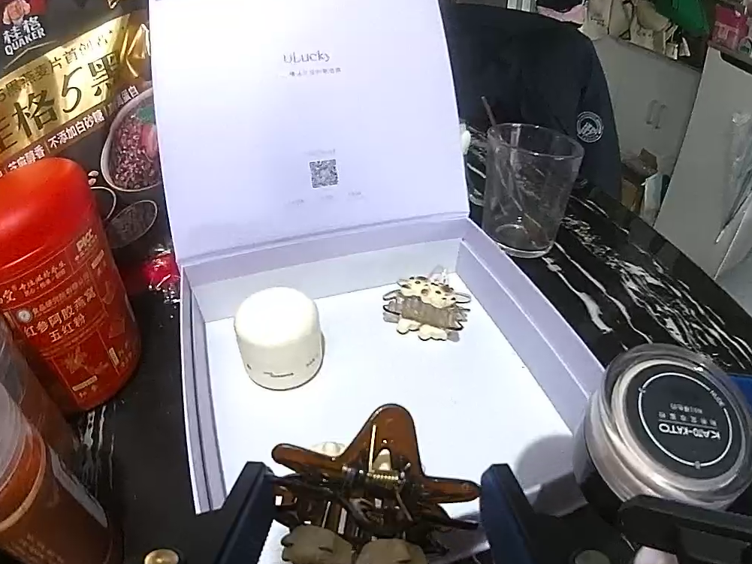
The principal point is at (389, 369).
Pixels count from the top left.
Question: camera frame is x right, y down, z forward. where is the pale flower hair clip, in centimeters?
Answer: (3.5, -2.5, 31.3)

